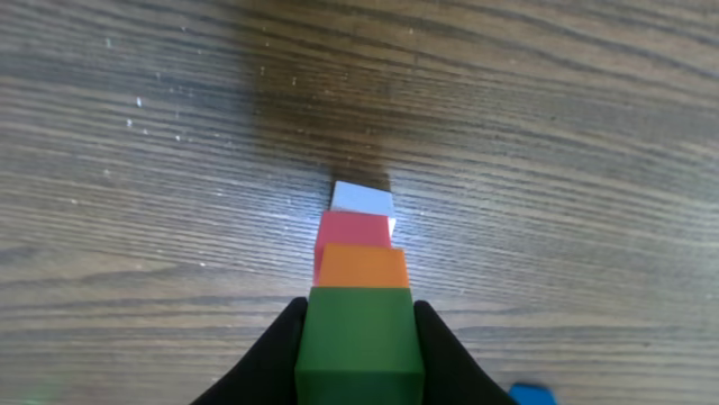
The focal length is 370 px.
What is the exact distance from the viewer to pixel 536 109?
0.496 ft

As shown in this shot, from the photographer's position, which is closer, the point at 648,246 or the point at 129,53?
the point at 129,53

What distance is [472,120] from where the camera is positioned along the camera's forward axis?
15.3 centimetres

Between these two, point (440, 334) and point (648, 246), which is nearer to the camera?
point (440, 334)

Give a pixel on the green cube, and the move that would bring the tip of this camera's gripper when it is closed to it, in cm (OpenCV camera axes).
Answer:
[360,336], offset (0.0, -0.3, -2.2)

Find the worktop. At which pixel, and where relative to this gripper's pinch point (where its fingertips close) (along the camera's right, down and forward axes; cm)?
[134, 169], offset (-10.0, -4.7, 6.4)

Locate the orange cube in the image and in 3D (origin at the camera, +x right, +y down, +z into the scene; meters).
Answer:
(362, 267), at (0.001, 0.017, 0.104)

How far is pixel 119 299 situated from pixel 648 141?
10.45 inches

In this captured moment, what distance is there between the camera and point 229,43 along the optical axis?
0.467 ft

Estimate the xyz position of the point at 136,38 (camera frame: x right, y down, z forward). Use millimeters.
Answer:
(-86, -65, 142)

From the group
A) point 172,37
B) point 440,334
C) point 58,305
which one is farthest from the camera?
point 58,305

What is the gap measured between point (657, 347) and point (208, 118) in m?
0.26

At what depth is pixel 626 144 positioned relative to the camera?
0.16m

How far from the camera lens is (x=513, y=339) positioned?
0.20 m

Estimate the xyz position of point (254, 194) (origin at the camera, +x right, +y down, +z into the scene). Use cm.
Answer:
(-4.7, -0.6, 16.8)

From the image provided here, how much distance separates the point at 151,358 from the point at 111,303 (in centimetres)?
4.1

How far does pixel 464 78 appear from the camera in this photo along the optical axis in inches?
5.76

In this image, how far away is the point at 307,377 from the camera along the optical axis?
2.67 inches

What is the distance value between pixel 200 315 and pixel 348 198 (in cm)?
11.0

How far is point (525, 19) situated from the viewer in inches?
5.42
